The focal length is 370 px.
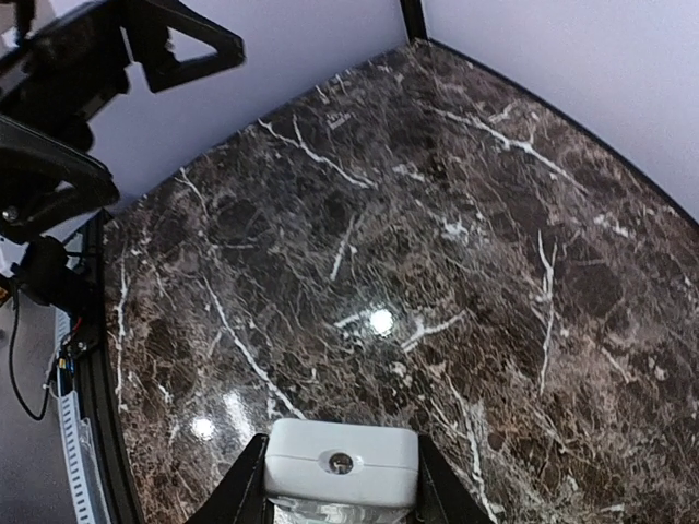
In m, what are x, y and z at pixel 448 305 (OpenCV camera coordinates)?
(0.105, 0.041, 0.350)

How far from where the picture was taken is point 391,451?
0.074 meters

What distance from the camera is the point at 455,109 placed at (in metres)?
0.489

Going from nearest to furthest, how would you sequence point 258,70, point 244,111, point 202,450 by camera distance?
point 202,450 → point 258,70 → point 244,111

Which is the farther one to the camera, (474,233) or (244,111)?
(244,111)

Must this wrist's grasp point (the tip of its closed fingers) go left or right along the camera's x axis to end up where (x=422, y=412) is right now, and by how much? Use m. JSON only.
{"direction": "right", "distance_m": 0.072}

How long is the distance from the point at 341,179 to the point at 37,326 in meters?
0.599

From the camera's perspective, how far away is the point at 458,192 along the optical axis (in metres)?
0.414

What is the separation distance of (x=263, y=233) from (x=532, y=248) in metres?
0.318

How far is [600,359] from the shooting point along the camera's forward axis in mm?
276

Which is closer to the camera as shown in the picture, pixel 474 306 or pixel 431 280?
pixel 474 306

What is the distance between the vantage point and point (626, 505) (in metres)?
0.203

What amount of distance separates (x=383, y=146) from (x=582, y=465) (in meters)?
0.436

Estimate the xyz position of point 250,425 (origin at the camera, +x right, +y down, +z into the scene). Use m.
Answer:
(-0.088, 0.162, 0.342)

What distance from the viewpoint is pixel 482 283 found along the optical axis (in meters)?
0.351

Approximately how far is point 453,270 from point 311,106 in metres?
0.384

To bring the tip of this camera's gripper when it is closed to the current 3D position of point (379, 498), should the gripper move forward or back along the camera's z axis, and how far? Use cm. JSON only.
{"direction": "back", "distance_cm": 2.6}

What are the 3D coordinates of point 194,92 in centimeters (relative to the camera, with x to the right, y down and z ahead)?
(-24.4, -28.8, 55.6)

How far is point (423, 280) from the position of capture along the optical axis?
372 millimetres

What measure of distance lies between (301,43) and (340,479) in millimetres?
675

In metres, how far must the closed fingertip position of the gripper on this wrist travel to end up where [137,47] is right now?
0.211

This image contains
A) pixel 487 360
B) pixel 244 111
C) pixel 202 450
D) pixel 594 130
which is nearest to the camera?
pixel 487 360

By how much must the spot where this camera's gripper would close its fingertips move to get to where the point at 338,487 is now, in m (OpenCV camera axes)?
(-0.001, -0.005, -0.025)

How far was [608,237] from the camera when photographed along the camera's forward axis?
32.9 cm

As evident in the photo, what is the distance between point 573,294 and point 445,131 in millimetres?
274

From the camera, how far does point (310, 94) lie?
2.002ft

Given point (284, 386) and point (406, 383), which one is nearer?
point (406, 383)
